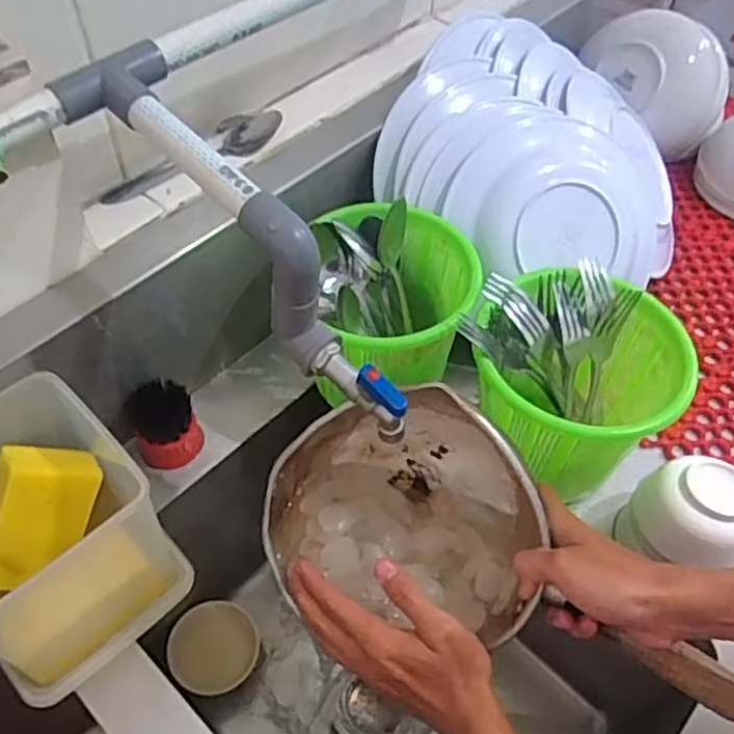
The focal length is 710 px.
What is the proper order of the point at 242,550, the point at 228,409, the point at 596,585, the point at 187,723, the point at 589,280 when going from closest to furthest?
the point at 596,585 → the point at 187,723 → the point at 589,280 → the point at 228,409 → the point at 242,550

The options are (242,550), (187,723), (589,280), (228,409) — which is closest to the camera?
(187,723)

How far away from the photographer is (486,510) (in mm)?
538

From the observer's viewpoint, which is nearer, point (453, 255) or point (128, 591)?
point (128, 591)

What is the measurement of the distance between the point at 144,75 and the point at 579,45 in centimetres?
52.7

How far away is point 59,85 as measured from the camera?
0.41 meters

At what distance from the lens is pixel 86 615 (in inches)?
19.12

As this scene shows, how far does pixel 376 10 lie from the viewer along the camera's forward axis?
0.69 m

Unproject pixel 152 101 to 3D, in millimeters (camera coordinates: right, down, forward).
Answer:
(-129, -160, 421)

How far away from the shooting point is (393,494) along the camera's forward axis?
0.56 meters

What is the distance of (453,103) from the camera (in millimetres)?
677

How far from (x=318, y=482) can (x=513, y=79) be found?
0.42m

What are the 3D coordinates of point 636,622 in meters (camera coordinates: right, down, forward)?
(0.158, 0.149, 0.418)

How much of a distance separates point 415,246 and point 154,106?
0.27m

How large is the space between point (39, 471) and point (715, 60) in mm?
827

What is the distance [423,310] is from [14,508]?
38.2cm

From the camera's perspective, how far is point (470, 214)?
68.3 centimetres

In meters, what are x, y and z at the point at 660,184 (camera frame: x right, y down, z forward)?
(0.296, -0.184, 0.723)

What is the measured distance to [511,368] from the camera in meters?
0.57

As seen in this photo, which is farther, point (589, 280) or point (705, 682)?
point (589, 280)

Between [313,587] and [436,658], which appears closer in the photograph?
[436,658]

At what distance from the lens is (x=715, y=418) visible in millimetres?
657

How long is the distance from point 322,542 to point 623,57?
62.7 cm
